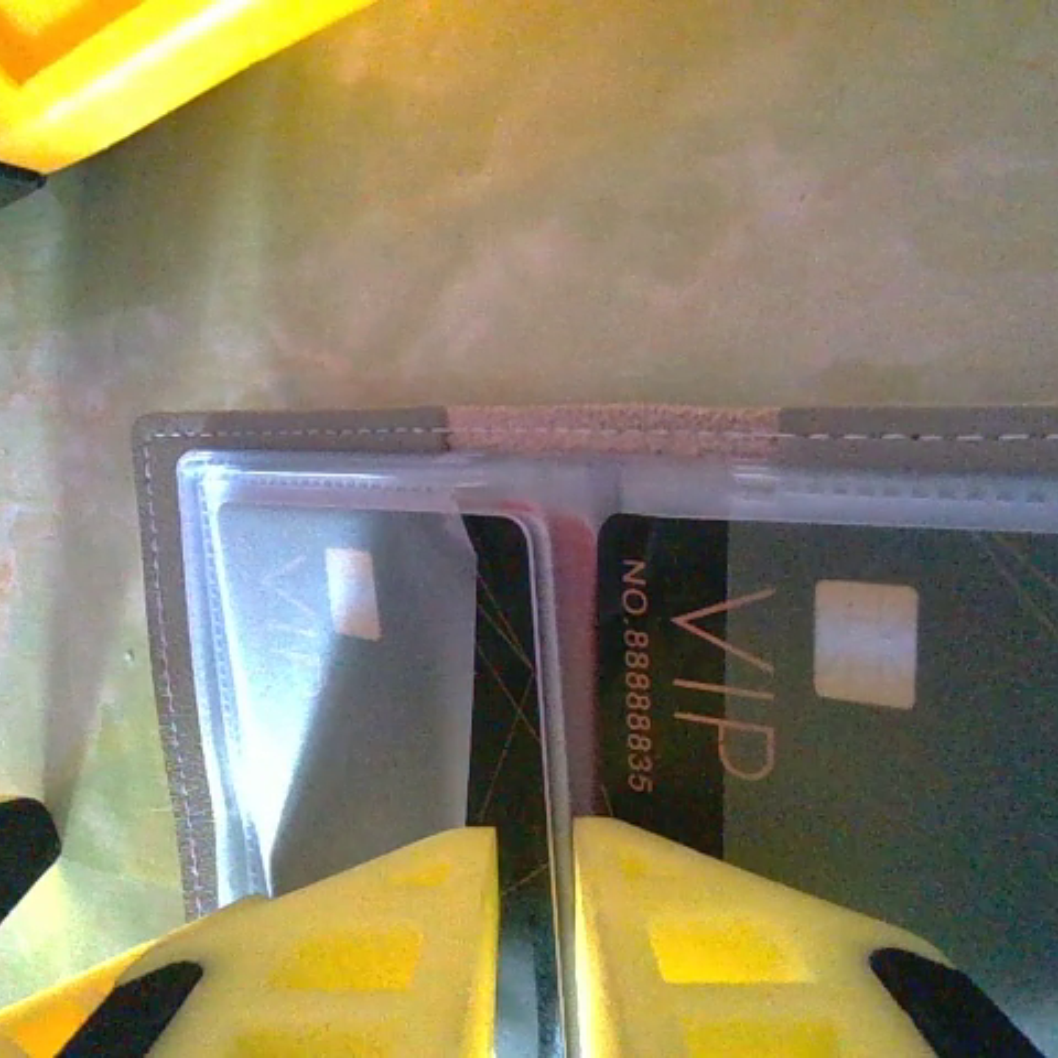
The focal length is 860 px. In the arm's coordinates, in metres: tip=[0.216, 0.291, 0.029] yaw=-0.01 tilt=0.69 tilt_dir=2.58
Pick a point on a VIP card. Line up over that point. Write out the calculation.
VIP card: at (953, 794)
Spot straight below the gripper: (581, 832)
Error right in the image ≈ 0.039 m
Error up in the image ≈ 0.010 m
Image right, in the arm's axes = (cos(yaw), sin(yaw)) = (cos(-0.01), sin(-0.01)) = (1.000, -0.010)
Image up, in the arm's axes = (-sin(yaw), cos(yaw)) = (0.010, 1.000)
Move = error right · image right + error up · image up = 0.039 · (1.000, -0.010) + 0.010 · (0.010, 1.000) = (0.039, 0.010) m
Target = tip + move = (0.216, 0.291) + (0.039, 0.010) = (0.255, 0.301) m
Length of the move = √(0.039² + 0.010²) = 0.040 m
Lined up to begin with (within 0.02 m)? 0.040 ≥ 0.02, so no
